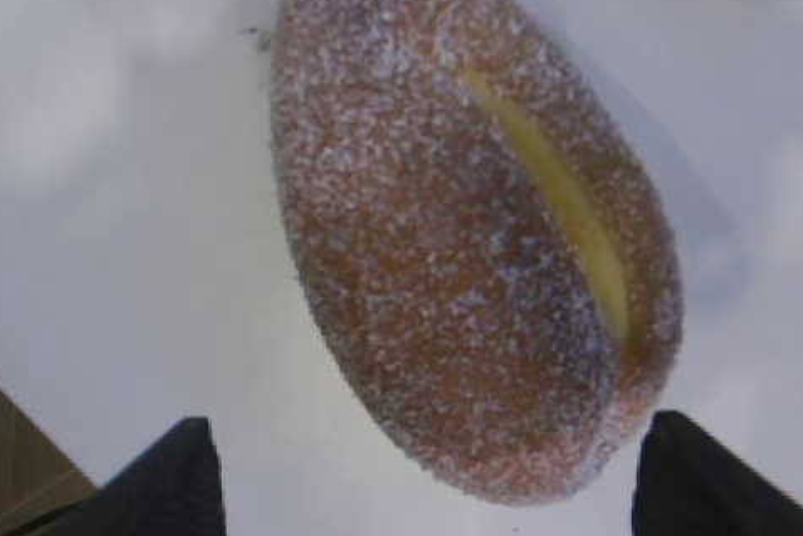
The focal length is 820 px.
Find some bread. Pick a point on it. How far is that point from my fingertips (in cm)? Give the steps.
Where the fingertips would meet: at (426, 437), depth ≈ 12.1 cm
Bread: at (474, 215), depth ≈ 12.4 cm
Forward = object depth - fingertip depth = 12.4 - 12.1 = 0.3 cm
Right of the fingertips ≈ 0.7 cm
Down from the fingertips ≈ -3.3 cm
Distance = sqrt(forward^2 + right^2 + down^2) = sqrt(0.3^2 + 0.7^2 + (-3.3)^2) = 3.4 cm
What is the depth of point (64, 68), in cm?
16.7
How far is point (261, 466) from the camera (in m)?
0.20
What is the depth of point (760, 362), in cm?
20.0
